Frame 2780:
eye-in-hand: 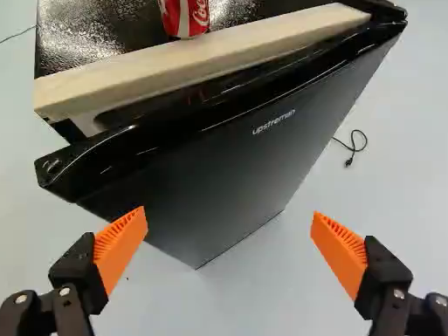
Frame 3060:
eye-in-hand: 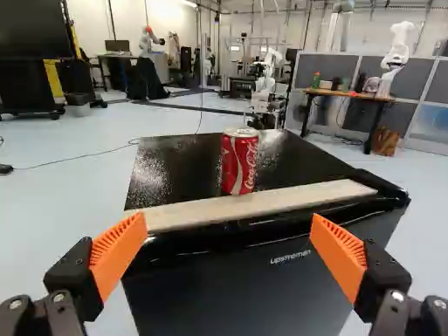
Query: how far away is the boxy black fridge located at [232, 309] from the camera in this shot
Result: about 33.9 centimeters
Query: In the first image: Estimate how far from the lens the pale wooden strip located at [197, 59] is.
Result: about 24.2 centimeters
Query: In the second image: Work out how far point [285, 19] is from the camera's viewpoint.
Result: about 710.1 centimeters
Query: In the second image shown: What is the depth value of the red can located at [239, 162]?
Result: about 32.1 centimeters
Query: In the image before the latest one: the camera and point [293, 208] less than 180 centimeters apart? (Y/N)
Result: Y
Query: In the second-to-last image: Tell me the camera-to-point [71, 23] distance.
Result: about 31.3 centimeters
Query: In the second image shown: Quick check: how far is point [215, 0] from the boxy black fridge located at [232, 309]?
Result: about 1002.9 centimeters
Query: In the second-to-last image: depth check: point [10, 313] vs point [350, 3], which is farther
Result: point [350, 3]
